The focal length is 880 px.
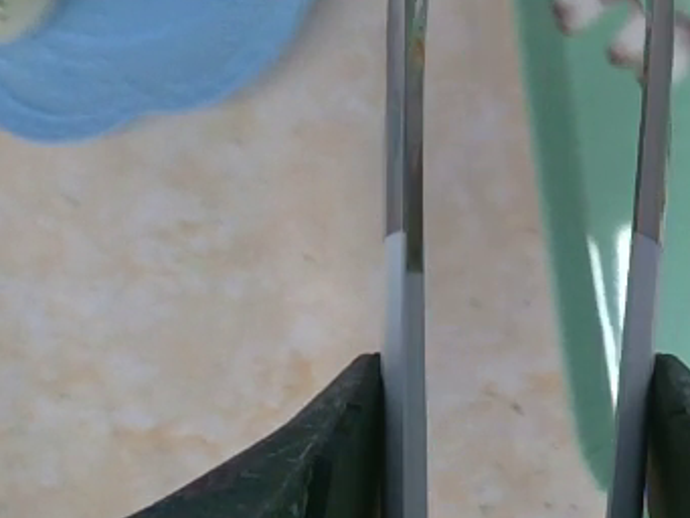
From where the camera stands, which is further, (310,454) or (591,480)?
(591,480)

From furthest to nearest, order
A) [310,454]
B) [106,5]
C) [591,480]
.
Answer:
[106,5] > [591,480] > [310,454]

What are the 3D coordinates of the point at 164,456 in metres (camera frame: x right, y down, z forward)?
(-0.072, 0.082, 0.388)

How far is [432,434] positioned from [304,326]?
0.065 m

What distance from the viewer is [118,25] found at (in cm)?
37.0

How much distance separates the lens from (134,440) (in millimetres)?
394

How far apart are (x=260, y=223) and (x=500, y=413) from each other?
4.71 inches

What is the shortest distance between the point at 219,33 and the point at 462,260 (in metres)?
0.125

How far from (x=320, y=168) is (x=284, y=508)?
0.864 ft

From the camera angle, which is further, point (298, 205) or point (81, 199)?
point (81, 199)

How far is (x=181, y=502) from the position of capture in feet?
0.302

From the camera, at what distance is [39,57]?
38.6 cm

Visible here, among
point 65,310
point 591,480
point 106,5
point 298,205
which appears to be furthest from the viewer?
point 65,310

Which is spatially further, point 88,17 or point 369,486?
point 88,17

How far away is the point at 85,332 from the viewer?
1.313ft

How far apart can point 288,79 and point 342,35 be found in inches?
1.10

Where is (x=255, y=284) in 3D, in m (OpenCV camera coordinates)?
(-0.033, 0.010, 0.361)

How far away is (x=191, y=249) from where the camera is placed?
14.67 inches

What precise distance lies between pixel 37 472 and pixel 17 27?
18.9cm

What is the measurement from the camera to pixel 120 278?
0.390m

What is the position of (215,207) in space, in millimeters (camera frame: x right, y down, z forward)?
(-49, -20, 366)

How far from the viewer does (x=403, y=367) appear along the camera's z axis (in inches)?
5.34

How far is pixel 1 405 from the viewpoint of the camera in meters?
0.425
